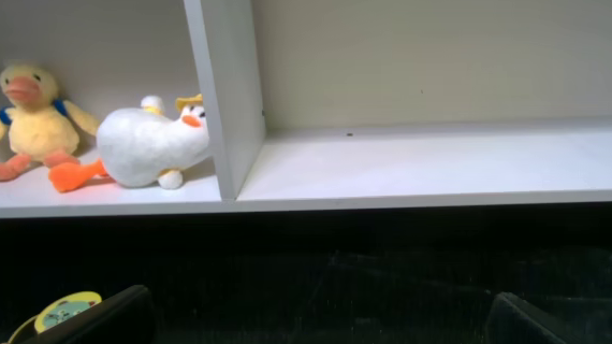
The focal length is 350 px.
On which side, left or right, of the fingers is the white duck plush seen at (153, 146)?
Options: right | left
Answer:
left
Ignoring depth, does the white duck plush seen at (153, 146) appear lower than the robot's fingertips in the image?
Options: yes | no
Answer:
no
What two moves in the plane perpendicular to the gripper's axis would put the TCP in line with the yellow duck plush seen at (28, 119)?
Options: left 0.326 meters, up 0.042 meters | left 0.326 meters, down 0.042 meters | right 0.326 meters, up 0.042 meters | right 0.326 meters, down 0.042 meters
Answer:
left 0.326 meters, down 0.042 meters
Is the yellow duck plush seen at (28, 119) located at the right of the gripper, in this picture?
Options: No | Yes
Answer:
No
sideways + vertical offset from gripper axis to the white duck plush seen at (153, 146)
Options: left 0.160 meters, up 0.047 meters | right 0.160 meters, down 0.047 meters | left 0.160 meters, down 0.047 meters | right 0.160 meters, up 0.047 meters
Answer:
left 0.160 meters, down 0.047 meters
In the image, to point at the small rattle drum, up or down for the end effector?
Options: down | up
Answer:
down
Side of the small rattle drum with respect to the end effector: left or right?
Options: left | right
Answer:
left
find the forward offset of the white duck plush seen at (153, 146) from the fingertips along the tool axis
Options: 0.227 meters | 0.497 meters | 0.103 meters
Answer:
0.227 meters
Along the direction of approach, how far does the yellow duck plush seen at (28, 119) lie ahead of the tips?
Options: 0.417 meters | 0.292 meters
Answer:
0.292 meters
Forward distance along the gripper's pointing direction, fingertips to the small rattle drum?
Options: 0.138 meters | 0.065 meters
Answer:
0.138 meters
